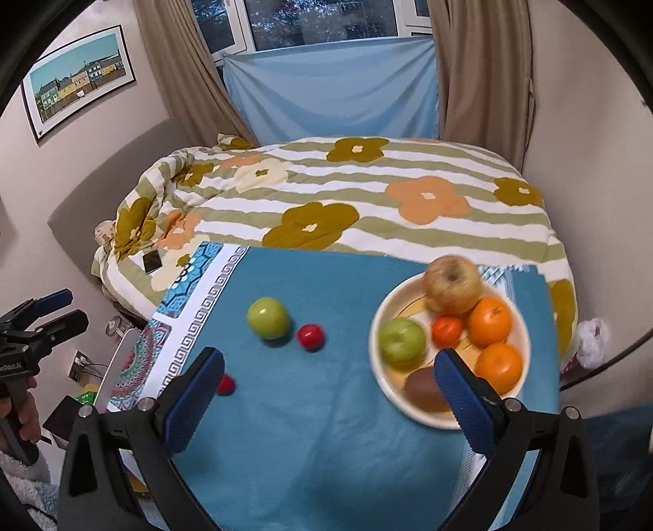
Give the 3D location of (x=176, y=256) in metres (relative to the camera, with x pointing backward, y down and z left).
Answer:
(-0.789, -0.083, 0.541)

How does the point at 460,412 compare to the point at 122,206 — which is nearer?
the point at 460,412

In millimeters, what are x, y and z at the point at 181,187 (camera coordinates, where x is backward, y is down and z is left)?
(-1001, -444, 701)

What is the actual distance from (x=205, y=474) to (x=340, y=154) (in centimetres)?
116.3

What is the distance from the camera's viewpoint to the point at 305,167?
101.6 cm

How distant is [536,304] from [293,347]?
358mm

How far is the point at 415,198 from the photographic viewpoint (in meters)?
0.756

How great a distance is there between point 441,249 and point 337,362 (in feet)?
1.568

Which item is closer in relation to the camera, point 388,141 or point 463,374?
point 463,374

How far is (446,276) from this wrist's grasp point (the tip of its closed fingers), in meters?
0.184

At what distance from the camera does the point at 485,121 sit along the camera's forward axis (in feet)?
3.103

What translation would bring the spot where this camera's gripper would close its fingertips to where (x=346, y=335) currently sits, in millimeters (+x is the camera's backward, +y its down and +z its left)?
(-184, 34, -24)

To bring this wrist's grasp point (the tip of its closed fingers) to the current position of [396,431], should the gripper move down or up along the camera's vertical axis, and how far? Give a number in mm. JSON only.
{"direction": "down", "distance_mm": 126}

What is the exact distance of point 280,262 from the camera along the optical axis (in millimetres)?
414

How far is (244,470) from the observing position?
0.706 ft

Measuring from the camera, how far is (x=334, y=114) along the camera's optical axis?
127.4 cm

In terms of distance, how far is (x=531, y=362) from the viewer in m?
0.227

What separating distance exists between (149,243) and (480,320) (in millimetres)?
1123

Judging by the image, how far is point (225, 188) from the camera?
101.2cm

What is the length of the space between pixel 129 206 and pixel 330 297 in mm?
1025

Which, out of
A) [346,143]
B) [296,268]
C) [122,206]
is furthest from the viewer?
[346,143]

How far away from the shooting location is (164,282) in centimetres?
69.7

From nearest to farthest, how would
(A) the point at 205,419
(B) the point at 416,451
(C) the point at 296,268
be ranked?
1. (B) the point at 416,451
2. (A) the point at 205,419
3. (C) the point at 296,268

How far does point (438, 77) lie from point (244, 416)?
1.514 meters

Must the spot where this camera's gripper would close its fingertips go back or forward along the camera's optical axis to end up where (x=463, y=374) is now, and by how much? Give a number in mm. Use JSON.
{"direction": "back", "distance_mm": 47}

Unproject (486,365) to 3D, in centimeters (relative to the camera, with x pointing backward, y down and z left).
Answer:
(-21.2, 9.0, -16.7)
